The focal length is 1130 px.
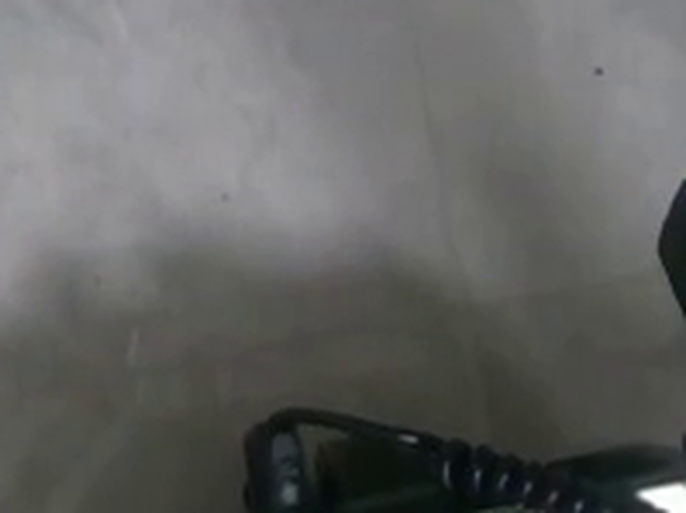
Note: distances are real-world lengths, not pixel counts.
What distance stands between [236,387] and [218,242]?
89mm

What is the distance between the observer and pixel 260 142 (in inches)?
26.90

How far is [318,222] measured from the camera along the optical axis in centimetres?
69.2

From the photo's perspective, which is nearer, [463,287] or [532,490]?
[532,490]

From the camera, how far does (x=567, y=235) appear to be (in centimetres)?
72.6

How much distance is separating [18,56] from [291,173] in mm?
178

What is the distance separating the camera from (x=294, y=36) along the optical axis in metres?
0.686

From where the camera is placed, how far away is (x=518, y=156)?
2.357 ft

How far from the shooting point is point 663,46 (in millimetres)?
737

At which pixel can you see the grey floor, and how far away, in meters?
[105,156], 0.663 meters

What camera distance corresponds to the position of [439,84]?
70.6 centimetres

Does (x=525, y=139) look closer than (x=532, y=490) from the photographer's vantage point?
No

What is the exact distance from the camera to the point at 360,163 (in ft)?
2.286

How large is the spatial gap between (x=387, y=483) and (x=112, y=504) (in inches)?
10.11

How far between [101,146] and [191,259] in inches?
3.43

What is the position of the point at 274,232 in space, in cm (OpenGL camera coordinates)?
(-4.4, 1.5, -68.6)

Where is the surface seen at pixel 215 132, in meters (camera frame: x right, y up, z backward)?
(-0.079, 0.075, -0.677)
